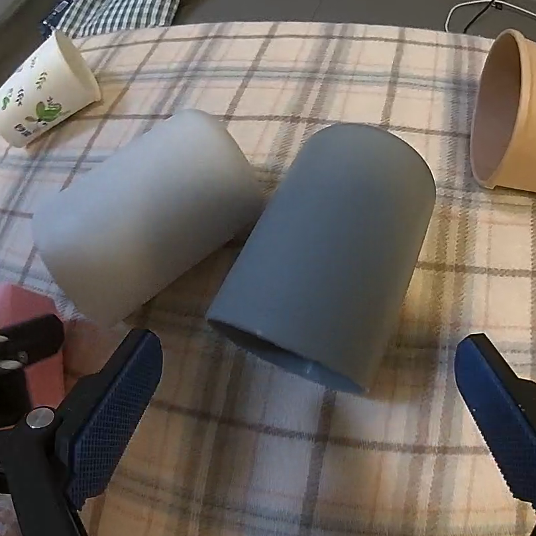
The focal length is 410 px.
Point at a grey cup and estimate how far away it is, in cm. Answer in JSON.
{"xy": [311, 296], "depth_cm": 13.5}
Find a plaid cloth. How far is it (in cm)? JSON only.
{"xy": [260, 493], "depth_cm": 15.8}
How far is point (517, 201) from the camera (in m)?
0.221
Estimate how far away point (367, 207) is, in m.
0.152
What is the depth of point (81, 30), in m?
0.653
